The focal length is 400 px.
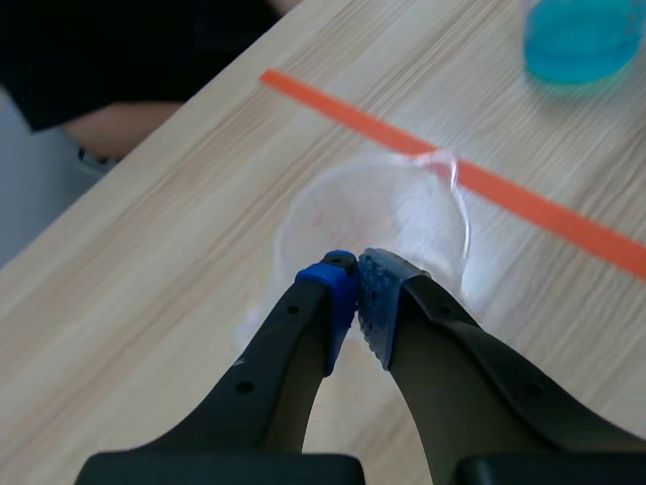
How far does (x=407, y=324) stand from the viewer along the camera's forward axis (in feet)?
0.33

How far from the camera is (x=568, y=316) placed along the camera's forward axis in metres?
0.22

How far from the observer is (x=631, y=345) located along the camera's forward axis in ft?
0.67

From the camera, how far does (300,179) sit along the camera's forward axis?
1.118 feet

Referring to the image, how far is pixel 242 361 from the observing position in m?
0.07

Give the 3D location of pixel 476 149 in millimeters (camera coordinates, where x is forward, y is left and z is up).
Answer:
(295, -113, 76)

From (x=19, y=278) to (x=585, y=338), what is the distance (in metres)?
0.49

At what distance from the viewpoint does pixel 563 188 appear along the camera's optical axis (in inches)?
10.14

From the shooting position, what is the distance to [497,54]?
33.6 centimetres

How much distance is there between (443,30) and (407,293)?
36.4cm

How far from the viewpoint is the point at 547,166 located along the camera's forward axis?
0.27m

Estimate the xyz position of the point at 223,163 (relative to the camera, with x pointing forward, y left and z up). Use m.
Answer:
(0.385, 0.099, 0.085)

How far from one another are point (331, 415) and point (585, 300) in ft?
0.53

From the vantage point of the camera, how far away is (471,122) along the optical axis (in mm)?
309

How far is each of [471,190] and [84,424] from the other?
33.1 cm

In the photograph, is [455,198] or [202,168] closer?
[455,198]

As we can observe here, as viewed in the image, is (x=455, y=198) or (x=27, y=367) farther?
(x=27, y=367)

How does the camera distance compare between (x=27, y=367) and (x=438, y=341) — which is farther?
(x=27, y=367)

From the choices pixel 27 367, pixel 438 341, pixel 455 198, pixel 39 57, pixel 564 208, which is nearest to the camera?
pixel 438 341

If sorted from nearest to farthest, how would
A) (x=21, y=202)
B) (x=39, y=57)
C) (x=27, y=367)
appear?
(x=27, y=367) → (x=39, y=57) → (x=21, y=202)

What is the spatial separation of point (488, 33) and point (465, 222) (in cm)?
20.1

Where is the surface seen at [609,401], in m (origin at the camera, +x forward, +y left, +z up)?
(0.195, -0.141, -0.075)

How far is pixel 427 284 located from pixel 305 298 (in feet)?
0.10
